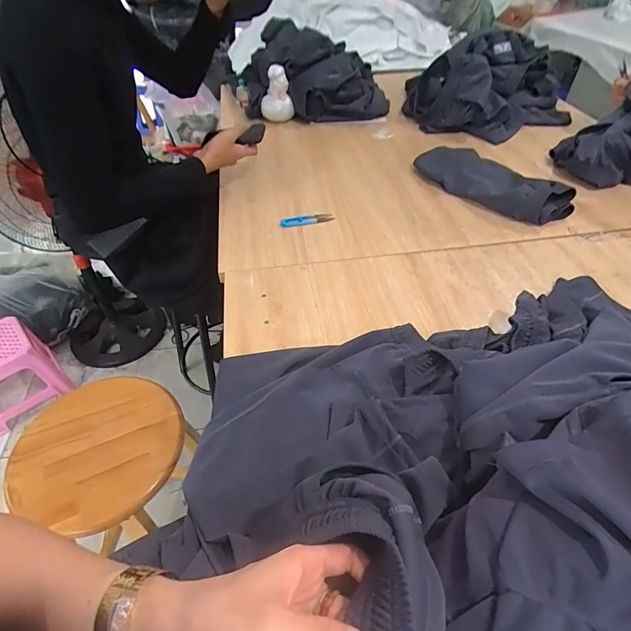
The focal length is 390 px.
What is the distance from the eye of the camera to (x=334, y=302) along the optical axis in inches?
27.20

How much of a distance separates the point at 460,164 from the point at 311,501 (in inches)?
35.37

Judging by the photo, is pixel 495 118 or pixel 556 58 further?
pixel 556 58

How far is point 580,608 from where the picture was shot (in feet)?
0.856

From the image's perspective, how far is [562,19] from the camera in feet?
6.753

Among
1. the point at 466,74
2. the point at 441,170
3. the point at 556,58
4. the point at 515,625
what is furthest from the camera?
the point at 556,58

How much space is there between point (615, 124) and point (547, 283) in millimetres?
499

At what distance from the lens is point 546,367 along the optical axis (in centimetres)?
40.6

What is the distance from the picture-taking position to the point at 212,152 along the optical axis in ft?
2.710

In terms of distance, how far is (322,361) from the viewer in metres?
0.577

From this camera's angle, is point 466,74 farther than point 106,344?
No

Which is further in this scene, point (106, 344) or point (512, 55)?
point (106, 344)

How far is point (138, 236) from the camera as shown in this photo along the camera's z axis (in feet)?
2.855

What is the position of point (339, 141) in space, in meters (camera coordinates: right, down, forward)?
(0.069, -0.509, 1.147)

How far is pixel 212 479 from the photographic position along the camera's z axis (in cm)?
46.1

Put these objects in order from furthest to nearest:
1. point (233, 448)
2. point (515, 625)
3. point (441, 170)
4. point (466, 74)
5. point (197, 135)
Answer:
1. point (197, 135)
2. point (466, 74)
3. point (441, 170)
4. point (233, 448)
5. point (515, 625)

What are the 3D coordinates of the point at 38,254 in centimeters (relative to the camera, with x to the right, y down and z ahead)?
(-119.4, -26.3, 169.5)

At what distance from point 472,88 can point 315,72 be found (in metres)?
0.468

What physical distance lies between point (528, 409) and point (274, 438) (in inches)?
11.35

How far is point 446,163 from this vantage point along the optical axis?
943mm

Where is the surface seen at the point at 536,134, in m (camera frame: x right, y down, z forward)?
(0.640, -0.524, 1.139)

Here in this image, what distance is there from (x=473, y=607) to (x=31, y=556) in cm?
31.3

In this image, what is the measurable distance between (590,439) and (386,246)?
0.550 metres
